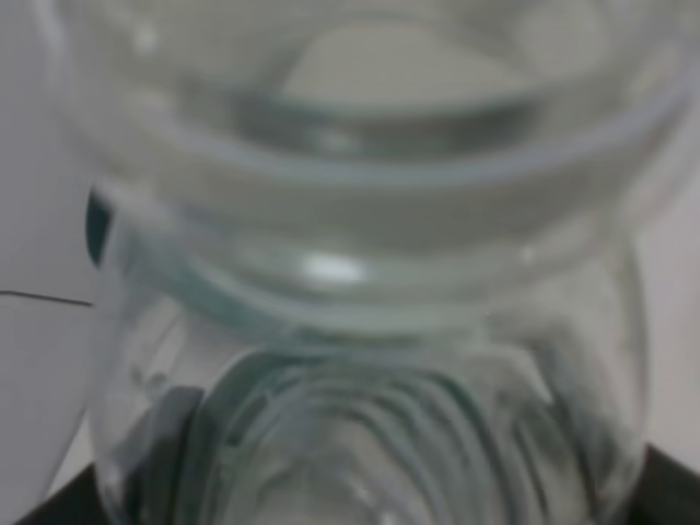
Q: Estimate the distance from the camera to the spot at pixel x=6, y=30. [mm]
A: Roughly 331 mm.
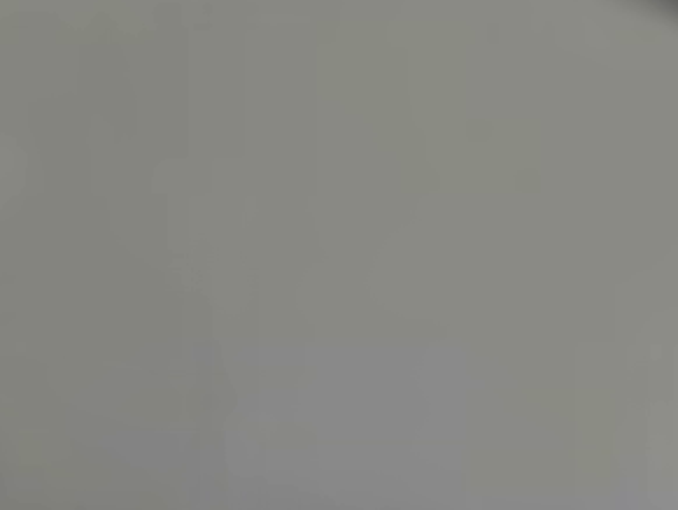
Q: Estimate the distance from the camera to the spot at pixel x=525, y=178. [mm]
A: Roughly 372 mm.
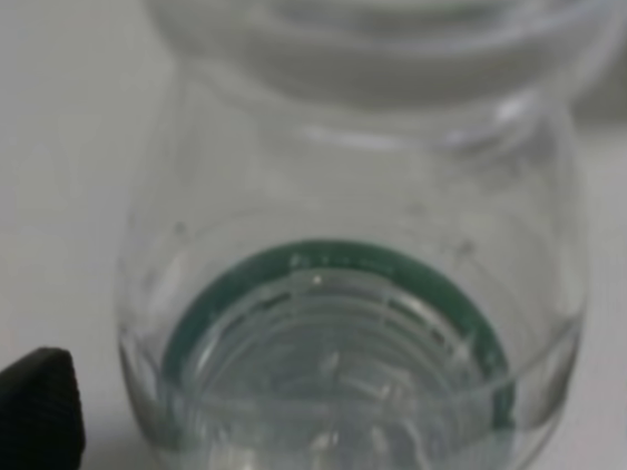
Q: Estimate the distance from the camera to the spot at pixel x=94, y=267. [mm]
A: Roughly 146 mm.
